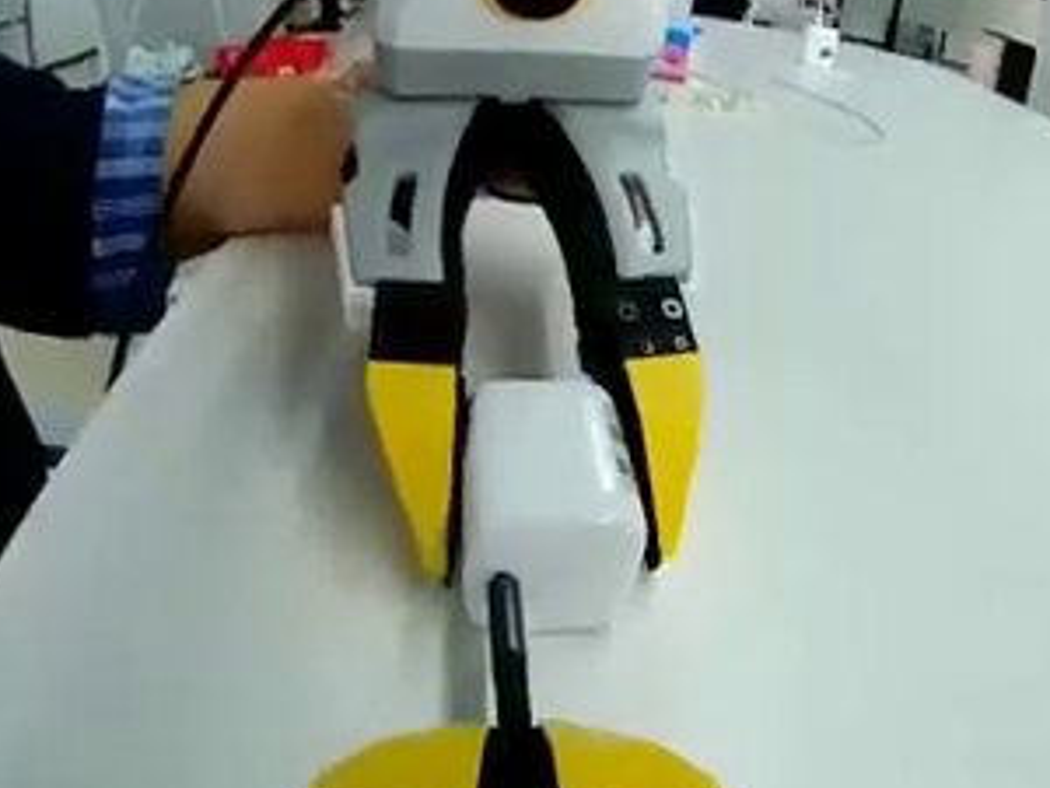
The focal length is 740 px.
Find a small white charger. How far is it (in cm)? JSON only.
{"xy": [551, 495], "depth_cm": 14.6}
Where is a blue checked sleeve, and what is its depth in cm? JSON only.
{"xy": [131, 271], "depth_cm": 31.0}
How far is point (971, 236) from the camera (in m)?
0.413
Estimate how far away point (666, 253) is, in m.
0.187
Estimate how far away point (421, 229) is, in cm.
18.1
